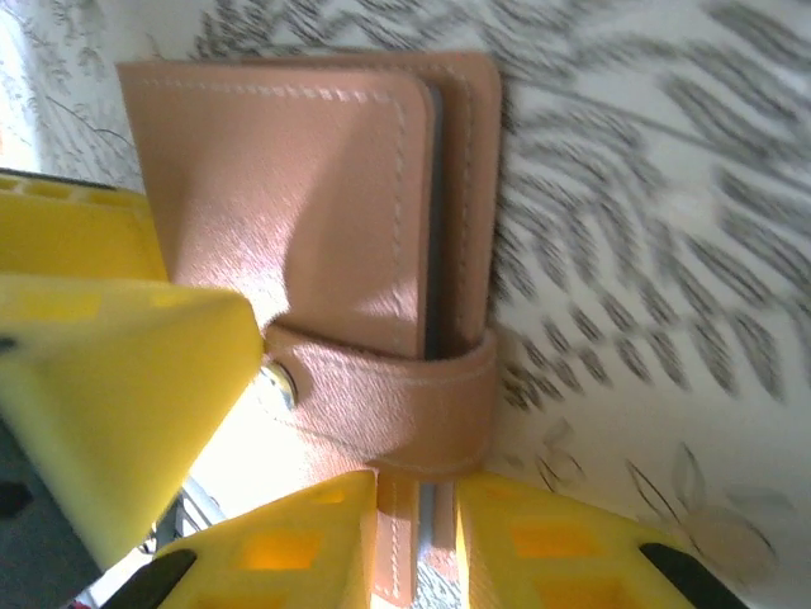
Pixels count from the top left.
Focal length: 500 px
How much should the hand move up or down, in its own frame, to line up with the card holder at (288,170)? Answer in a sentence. The TCP, moving up or down in the gripper's own frame to center on the card holder at (288,170), needs to go 5.8 cm up.
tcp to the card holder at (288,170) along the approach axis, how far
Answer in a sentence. The fingertips would draw even with the card holder at (288,170) after a forward move of 1.2 cm.
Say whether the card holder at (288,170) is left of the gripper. yes
